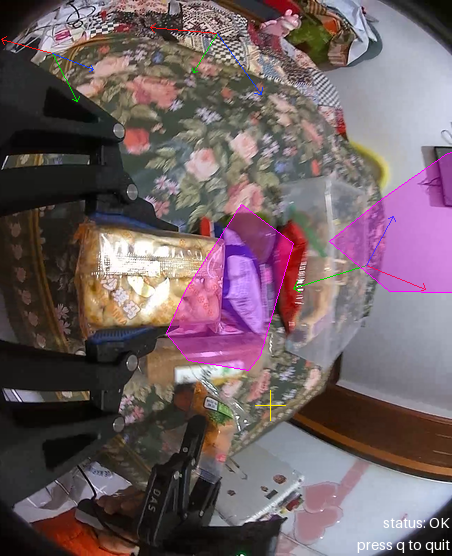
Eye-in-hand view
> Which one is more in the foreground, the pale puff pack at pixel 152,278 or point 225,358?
pale puff pack at pixel 152,278
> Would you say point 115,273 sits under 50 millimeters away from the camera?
No.
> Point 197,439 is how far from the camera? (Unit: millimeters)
146
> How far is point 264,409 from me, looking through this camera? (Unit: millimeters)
314
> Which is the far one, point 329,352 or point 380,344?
point 380,344
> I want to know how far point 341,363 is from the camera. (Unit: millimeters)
1954
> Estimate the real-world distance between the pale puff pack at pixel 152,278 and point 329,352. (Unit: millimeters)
300
